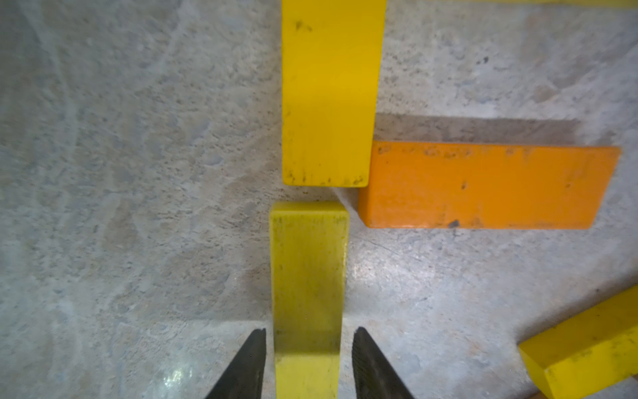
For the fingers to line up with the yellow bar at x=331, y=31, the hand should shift 0.2 in to the right.
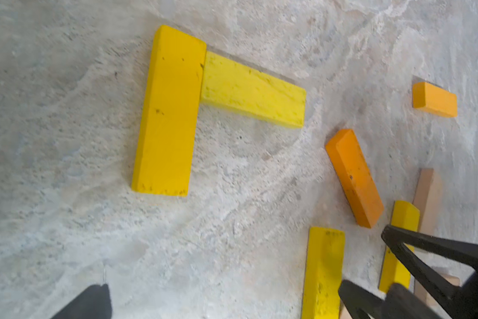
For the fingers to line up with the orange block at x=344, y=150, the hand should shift 3.3 in to the right.
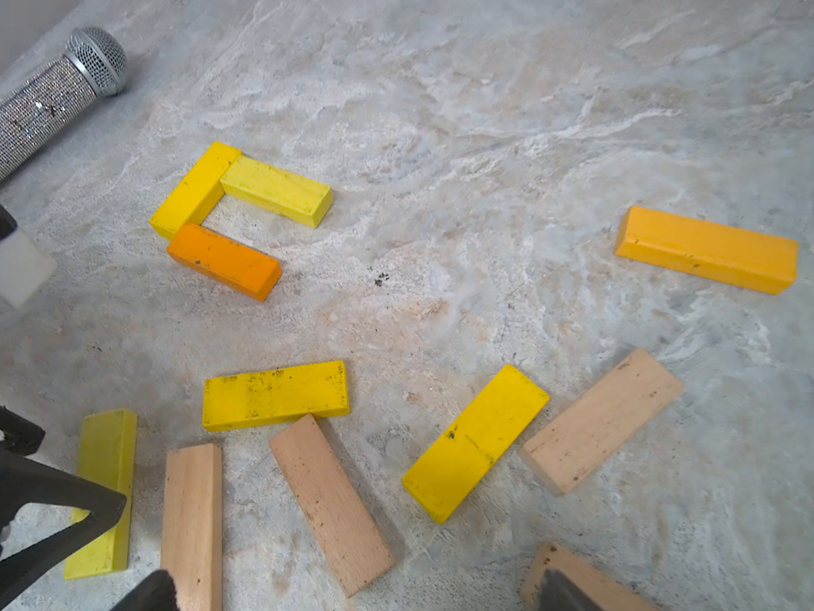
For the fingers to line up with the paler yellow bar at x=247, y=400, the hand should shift 2.6 in to the left.
